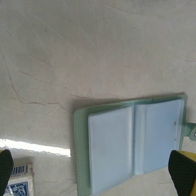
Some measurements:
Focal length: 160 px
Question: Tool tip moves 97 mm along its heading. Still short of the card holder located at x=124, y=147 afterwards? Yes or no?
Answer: no

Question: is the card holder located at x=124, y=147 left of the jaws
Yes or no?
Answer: no

